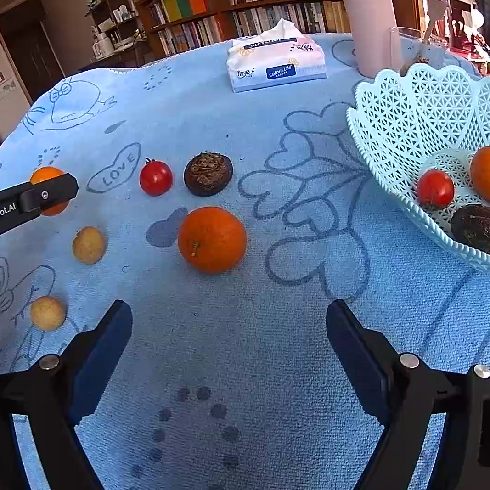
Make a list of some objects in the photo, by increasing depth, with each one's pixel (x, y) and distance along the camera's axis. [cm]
red cherry tomato: [435, 189], 13.6 cm
orange tomato: [211, 239], 14.9 cm
small yellow longan: [47, 313], 15.9 cm
small yellow longan: [88, 246], 19.1 cm
dark avocado: [207, 174], 20.9 cm
red cherry tomato: [156, 177], 22.5 cm
white tissue pack: [281, 54], 30.0 cm

